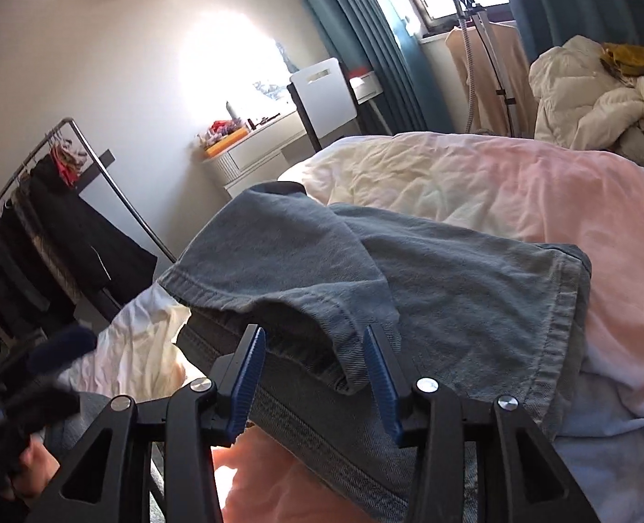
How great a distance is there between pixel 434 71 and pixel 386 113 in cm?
45.6

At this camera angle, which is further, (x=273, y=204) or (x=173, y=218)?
(x=173, y=218)

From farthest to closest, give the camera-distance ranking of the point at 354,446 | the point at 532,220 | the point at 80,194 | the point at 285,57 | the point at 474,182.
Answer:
the point at 285,57
the point at 80,194
the point at 474,182
the point at 532,220
the point at 354,446

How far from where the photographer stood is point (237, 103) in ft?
4.293

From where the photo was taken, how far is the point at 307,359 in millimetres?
165

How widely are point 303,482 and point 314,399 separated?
0.319 ft

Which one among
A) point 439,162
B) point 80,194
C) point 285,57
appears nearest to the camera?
point 439,162

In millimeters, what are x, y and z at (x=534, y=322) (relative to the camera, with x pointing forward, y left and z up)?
(151, -147, -42)

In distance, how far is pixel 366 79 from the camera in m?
1.443

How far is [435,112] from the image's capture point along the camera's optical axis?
1411 millimetres

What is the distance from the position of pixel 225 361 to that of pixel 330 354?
8.2cm

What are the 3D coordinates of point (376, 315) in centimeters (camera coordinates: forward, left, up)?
(16.5, -3.3, -3.3)

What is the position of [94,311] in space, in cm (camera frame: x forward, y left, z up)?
(110.2, 118.2, -26.7)

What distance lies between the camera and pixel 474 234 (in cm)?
23.1

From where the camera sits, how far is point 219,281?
8.72 inches

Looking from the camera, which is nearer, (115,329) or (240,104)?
(115,329)

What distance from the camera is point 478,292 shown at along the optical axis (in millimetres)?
184

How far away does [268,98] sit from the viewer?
1.492 meters

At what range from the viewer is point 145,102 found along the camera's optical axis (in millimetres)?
1179

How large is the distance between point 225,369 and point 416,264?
0.173 metres

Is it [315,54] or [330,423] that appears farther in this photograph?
[315,54]

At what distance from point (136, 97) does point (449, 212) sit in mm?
1687

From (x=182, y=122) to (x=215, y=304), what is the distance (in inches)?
62.26
